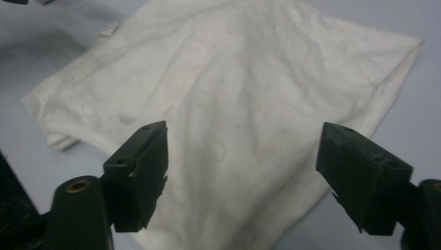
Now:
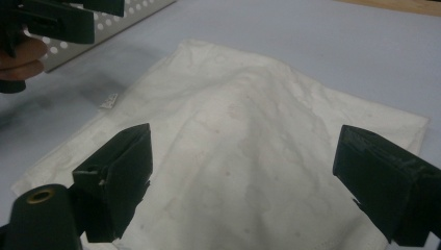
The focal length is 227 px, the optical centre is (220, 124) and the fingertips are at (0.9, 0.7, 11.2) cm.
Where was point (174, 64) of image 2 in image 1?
out of view
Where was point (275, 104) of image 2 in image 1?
[272, 28]
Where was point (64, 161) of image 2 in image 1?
[67, 79]
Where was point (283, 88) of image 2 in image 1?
[282, 13]
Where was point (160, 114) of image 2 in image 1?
[159, 36]
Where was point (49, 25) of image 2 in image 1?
out of view
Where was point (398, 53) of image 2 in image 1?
out of view
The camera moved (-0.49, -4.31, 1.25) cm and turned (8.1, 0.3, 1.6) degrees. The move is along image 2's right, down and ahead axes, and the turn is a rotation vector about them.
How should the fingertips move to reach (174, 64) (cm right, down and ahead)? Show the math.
Match in image 1: out of view, so can't triangulate
Depth by eye ≈ 28.3 cm
Right of the camera = (x - centre x) × depth / focal length = (174 - 220) × 28.3 / 227 = -5.7 cm
Down from the camera = (y - centre y) × depth / focal length = (64 - 124) × 28.3 / 227 = -7.5 cm
From the fingertips = (right, down, depth) - fingertips = (-5.7, -7.5, 28.3) - (0.9, 0.7, 11.2) = (-6.6, -8.2, 17.1) cm
Between the fingers? no
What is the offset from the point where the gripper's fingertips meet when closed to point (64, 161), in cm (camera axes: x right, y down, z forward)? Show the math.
Match in image 1: (67, 79)
Lens distortion: small
With the camera's turn undone = (67, 79) rotated by (-8.1, -0.3, -1.6) degrees = (67, 116)
Shift in y = 116 - 161 = -45 px
Pixels from centre = 116 - 124 = -8 px
Depth = (focal length × move down - pixels from centre × move ahead) / shift = (227 × (-4.31) - (-8) × 1.25) / (-45) = (-978.37 - (-10)) / (-45) = -968.37 / (-45) = 21.5 cm
Right of the camera ≈ -15.0 cm
Down from the camera ≈ 3.5 cm
From the fingertips = (right, down, depth) - fingertips = (-15.0, 3.5, 21.5) - (0.9, 0.7, 11.2) = (-15.9, 2.8, 10.3) cm
Between the fingers? no
